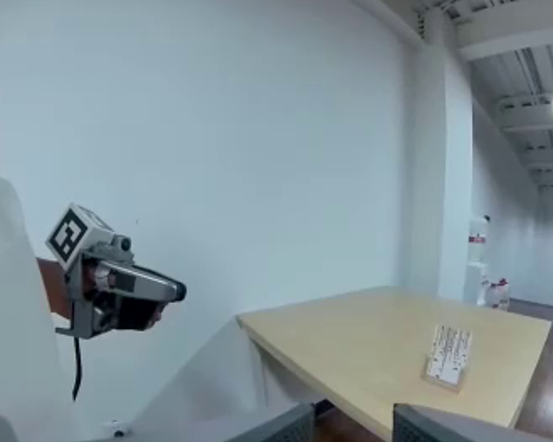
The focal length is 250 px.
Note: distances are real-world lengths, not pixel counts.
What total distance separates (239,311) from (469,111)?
2294 millimetres

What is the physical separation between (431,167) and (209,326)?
169.2 cm

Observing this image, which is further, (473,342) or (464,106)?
(464,106)

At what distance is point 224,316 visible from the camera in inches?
41.36

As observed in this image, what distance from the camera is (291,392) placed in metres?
1.15

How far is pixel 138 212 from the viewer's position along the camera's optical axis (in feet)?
3.06

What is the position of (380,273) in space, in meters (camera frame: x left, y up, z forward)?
(-0.662, -0.322, 1.510)

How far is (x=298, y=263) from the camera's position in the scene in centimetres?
122.8

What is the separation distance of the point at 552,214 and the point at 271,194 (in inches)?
214.52

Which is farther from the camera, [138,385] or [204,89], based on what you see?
[204,89]

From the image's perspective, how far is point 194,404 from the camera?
949 mm

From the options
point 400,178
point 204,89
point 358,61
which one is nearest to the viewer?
point 204,89

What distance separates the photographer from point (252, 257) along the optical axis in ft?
3.69

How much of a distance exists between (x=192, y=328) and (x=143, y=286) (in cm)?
77.6

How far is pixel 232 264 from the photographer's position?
108.4 centimetres

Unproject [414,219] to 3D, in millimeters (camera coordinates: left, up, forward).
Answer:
(-983, 46, 1675)

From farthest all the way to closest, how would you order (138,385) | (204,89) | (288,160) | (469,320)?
(288,160), (204,89), (138,385), (469,320)

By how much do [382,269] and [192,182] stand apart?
3.954ft

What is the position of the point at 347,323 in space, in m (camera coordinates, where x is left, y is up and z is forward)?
(-0.255, -0.382, 0.871)

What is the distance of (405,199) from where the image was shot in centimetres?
164.7

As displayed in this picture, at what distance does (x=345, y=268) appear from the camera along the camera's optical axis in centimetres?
136.5

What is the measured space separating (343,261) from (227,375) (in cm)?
83.7

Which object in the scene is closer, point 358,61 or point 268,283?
point 268,283
